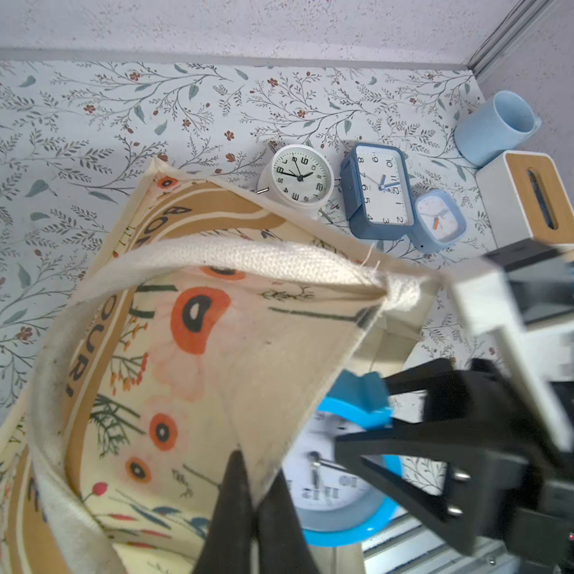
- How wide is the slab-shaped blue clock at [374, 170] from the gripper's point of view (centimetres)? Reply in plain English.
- In reality, the slab-shaped blue clock at [374, 170] is 11.5 centimetres wide.
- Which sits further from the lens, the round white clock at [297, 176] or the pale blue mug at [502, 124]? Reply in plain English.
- Out of the pale blue mug at [502, 124] and the round white clock at [297, 176], the one further from the camera is the pale blue mug.
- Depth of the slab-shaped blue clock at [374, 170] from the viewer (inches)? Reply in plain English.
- From the lens, the slab-shaped blue clock at [374, 170] is about 20.6 inches away.
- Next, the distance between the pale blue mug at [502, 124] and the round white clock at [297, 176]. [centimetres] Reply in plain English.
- The pale blue mug at [502, 124] and the round white clock at [297, 176] are 39.8 centimetres apart.
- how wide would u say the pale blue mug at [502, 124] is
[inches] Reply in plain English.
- Edge to edge, the pale blue mug at [502, 124] spans 3.5 inches.
